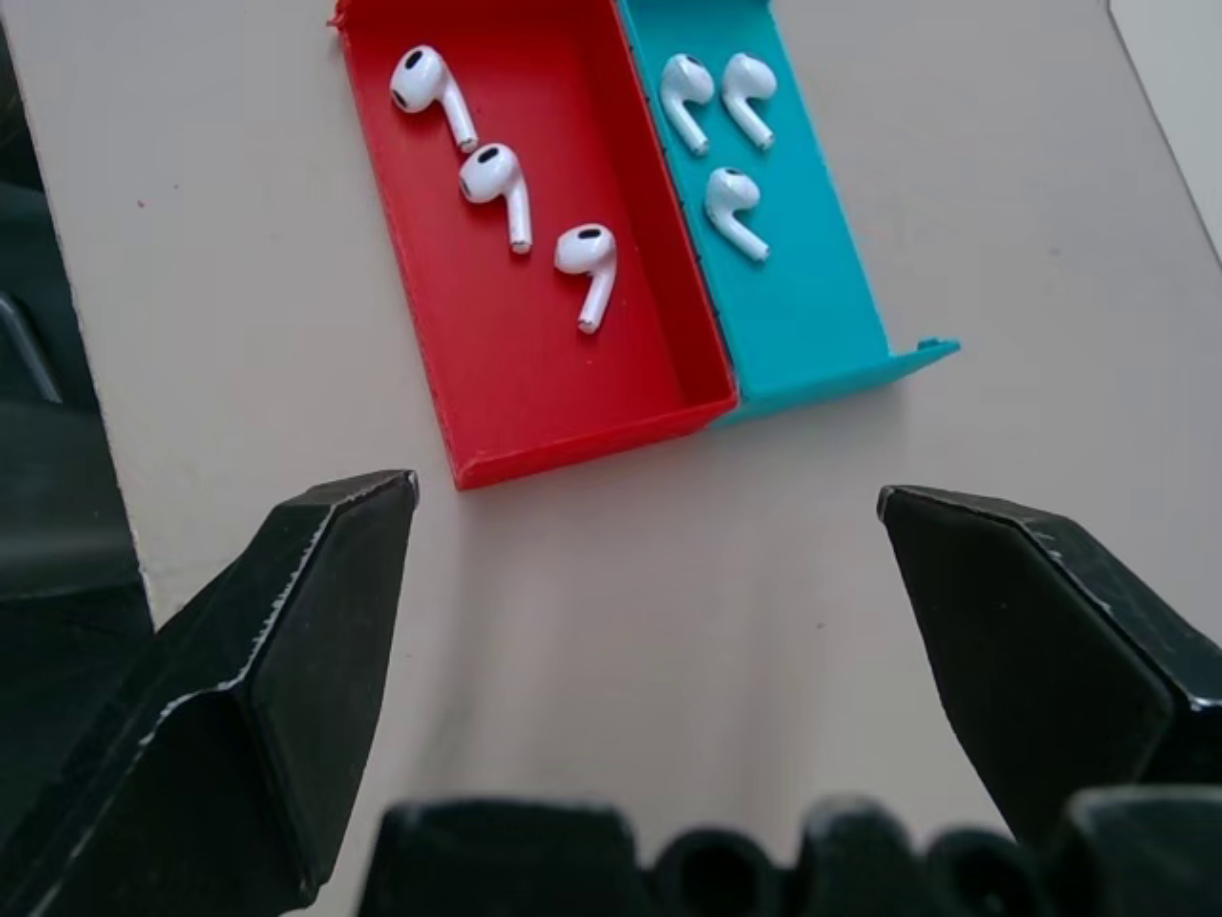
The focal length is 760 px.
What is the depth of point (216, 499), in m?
0.185
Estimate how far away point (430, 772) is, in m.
0.183
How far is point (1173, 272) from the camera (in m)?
0.279
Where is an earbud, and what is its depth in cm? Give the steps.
Position in the image: (489, 176)
Opposite edges: (472, 155), (529, 219)
Apparent span = sqrt((529 - 472)^2 + (219 - 155)^2) = 86 px
Actual span ≈ 2.3 cm
Depth = focal length * actual span / apparent span = 760 * 2.3 / 86 = 20.3 cm
